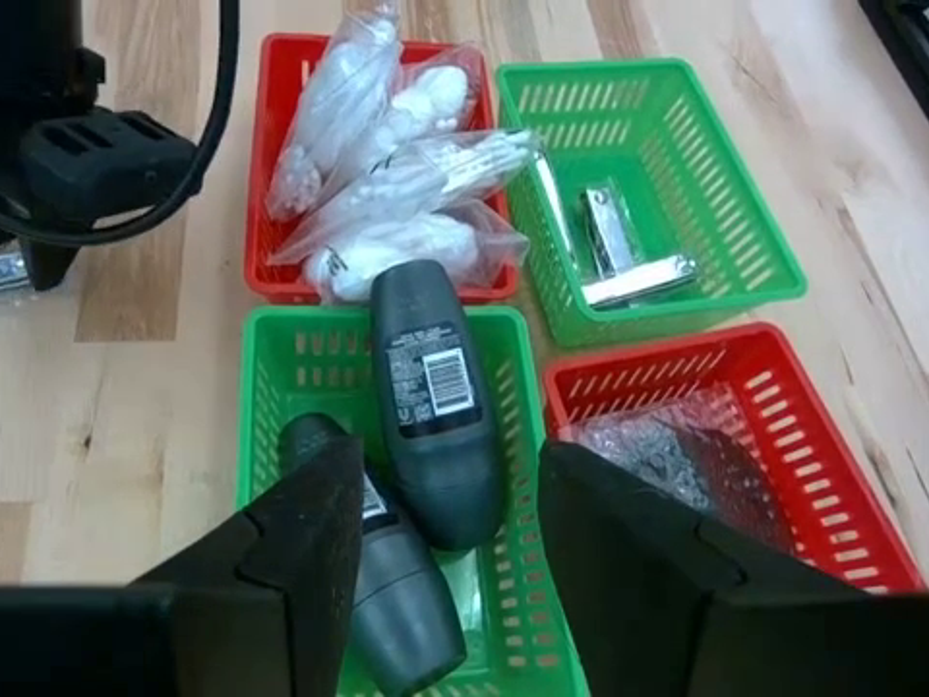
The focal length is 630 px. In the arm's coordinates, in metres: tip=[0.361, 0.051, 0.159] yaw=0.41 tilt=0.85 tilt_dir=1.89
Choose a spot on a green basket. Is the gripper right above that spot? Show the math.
Green basket: pixel (620, 115)
Spot straight below the gripper: (381, 574)
Gap right in the picture ≈ 0.138 m
Gap up in the picture ≈ 0.257 m
Picture right, in the arm's axes = (cos(yaw), sin(yaw)) = (cos(0.41), sin(0.41)) = (0.917, 0.399)
Picture up, in the arm's axes = (-sin(yaw), cos(yaw)) = (-0.399, 0.917)
Move = gap right · picture right + gap up · picture up = 0.138 · (0.917, 0.399) + 0.257 · (-0.399, 0.917) = (0.024, 0.291) m
New position = tip + move = (0.361, 0.051) + (0.024, 0.291) = (0.385, 0.342) m
Length of the move = √(0.024² + 0.291²) = 0.292 m
Lined up (within 0.02 m)? 0.292 ≥ 0.02, so no
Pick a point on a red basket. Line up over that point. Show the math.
Red basket: pixel (289, 49)
Spot straight below the gripper: (381, 574)
Gap right in the picture ≈ -0.051 m
Gap up in the picture ≈ 0.251 m
Picture right, in the arm's axes = (cos(yaw), sin(yaw)) = (cos(0.41), sin(0.41)) = (0.917, 0.399)
Picture up, in the arm's axes = (-sin(yaw), cos(yaw)) = (-0.399, 0.917)
Move = gap right · picture right + gap up · picture up = -0.051 · (0.917, 0.399) + 0.251 · (-0.399, 0.917) = (-0.147, 0.210) m
New position = tip + move = (0.361, 0.051) + (-0.147, 0.210) = (0.214, 0.261) m
Length of the move = √((-0.147)² + 0.210²) = 0.256 m
Already lined up (within 0.02 m)? 0.256 ≥ 0.02, so no
